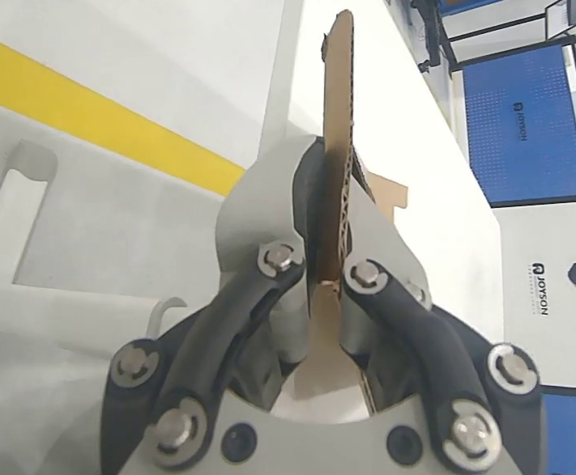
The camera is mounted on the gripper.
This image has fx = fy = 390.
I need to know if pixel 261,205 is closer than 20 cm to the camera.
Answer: yes
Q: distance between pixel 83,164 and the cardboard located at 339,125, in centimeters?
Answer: about 71.6 cm
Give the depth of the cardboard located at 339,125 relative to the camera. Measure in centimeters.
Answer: about 12.1 cm
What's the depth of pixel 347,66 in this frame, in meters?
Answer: about 0.119 m
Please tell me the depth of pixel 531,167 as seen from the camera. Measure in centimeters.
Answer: about 313.2 cm
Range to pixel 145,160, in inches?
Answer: about 32.2 in
